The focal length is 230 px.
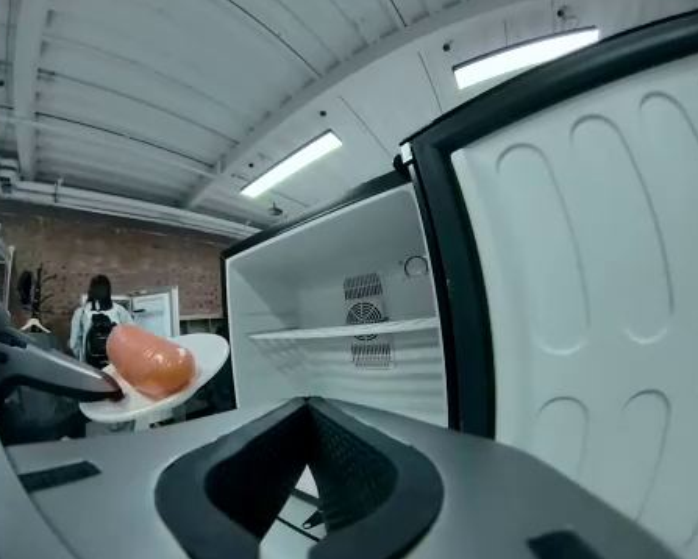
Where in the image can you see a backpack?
[97,327]

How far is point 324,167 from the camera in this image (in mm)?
2667

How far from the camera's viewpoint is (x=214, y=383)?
1.76m

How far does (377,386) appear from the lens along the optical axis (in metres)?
0.46

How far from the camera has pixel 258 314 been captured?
1.449ft

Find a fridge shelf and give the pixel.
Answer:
[344,330]

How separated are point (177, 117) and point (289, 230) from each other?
84.23 inches

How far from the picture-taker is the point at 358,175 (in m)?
2.98

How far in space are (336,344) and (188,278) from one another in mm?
2892

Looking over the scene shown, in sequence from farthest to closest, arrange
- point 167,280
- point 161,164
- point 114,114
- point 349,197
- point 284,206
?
point 284,206 → point 167,280 → point 161,164 → point 114,114 → point 349,197

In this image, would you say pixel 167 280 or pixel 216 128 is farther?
pixel 167 280

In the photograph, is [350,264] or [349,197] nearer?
[349,197]

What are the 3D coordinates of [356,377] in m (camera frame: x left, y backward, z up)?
(-0.020, -0.483, -0.208)

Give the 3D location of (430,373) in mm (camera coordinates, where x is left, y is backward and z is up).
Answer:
(-151, -409, -170)

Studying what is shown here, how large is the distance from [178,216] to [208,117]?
1.30m

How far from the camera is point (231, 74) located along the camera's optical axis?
123.4cm

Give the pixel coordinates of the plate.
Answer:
[202, 363]

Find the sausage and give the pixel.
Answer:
(150, 359)

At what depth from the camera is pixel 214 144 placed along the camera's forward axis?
73.48 inches

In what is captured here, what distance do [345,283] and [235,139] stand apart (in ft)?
7.24

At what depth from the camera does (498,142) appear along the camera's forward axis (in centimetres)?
14.6
